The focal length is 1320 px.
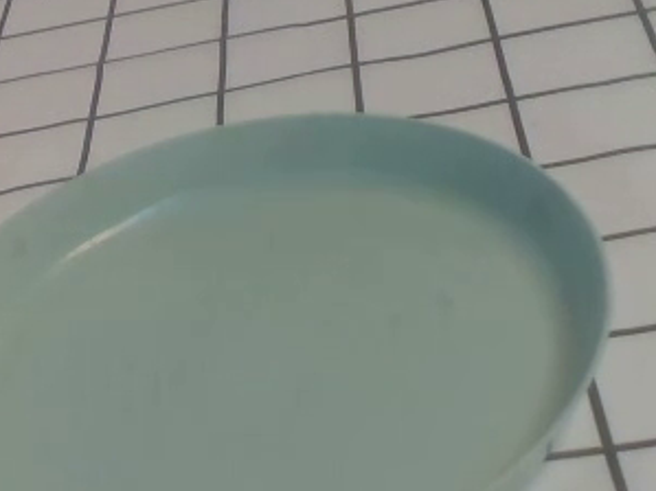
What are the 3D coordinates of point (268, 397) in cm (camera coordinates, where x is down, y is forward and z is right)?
(3.8, 32.9, -1.5)

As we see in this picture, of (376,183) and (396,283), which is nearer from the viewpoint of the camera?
(396,283)

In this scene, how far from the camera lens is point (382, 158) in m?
0.395

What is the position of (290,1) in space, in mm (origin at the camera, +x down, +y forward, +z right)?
(-92, 512, -15)

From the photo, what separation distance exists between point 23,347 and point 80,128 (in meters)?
0.123

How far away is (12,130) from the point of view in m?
0.469

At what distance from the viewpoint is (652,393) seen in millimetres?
314

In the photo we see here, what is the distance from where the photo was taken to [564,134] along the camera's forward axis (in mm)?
408

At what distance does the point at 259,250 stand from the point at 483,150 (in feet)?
0.225

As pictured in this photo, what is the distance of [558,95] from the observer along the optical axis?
1.398 ft

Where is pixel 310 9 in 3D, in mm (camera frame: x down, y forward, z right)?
(-87, 504, -7)

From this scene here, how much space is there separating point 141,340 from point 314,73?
146 millimetres

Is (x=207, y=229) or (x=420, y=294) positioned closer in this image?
(x=420, y=294)

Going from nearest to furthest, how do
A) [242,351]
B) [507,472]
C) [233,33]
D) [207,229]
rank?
1. [507,472]
2. [242,351]
3. [207,229]
4. [233,33]

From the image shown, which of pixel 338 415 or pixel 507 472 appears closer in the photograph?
pixel 507 472

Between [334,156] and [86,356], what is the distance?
0.100 meters

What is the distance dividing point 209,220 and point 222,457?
102 millimetres

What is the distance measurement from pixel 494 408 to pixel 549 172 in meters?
0.104

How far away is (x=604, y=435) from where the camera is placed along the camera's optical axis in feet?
1.002

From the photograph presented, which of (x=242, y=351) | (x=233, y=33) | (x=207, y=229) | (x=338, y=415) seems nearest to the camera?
(x=338, y=415)

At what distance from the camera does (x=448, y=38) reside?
469mm

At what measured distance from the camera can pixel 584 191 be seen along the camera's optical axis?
38.3 cm

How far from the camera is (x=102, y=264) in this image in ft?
1.269
